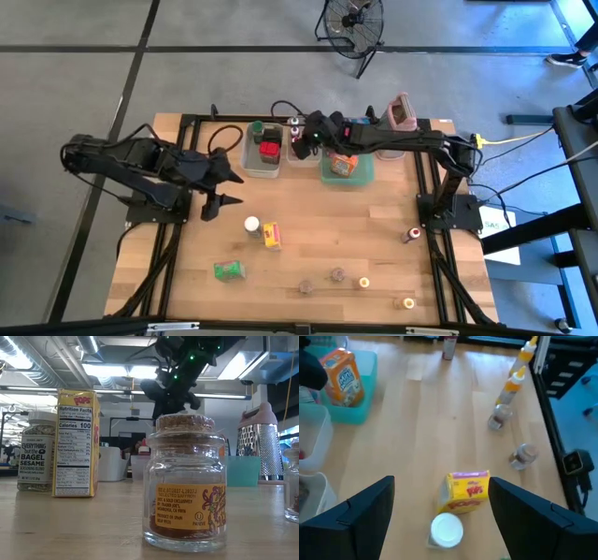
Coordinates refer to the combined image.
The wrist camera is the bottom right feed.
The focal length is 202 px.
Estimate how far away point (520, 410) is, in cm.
53.7
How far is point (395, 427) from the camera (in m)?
0.479
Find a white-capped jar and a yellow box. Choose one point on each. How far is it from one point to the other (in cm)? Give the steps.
White-capped jar: pixel (446, 529), depth ≈ 27.6 cm
Yellow box: pixel (466, 490), depth ≈ 28.6 cm
Gap in the image plane ≈ 5.9 cm
Depth gap = 28.6 − 27.6 = 1.0 cm
Total distance = √(gap in the image plane² + depth gap²) = √(5.9² + 1.0²) = 6.0 cm
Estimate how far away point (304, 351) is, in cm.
23.5
